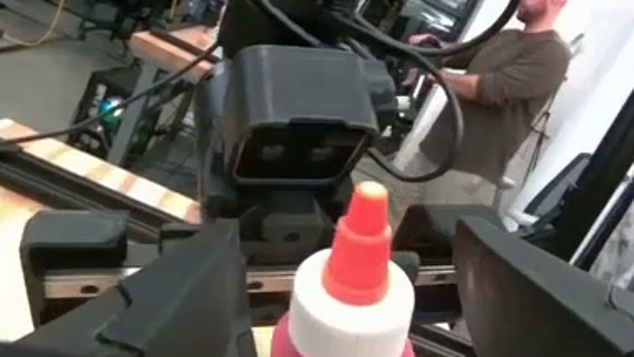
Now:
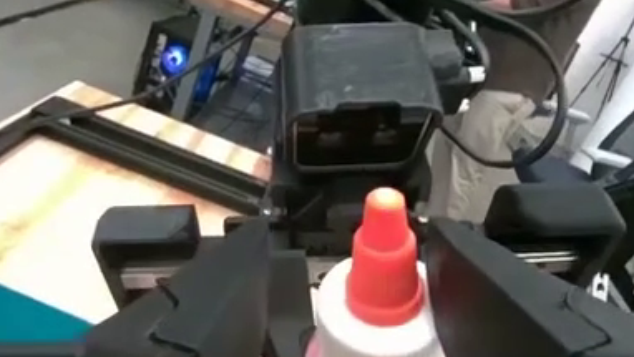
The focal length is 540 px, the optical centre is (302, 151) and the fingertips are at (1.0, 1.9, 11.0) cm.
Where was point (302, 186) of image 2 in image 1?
[238, 198]
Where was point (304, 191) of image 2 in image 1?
[239, 203]
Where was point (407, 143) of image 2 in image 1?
[339, 161]
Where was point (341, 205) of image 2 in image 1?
[278, 214]
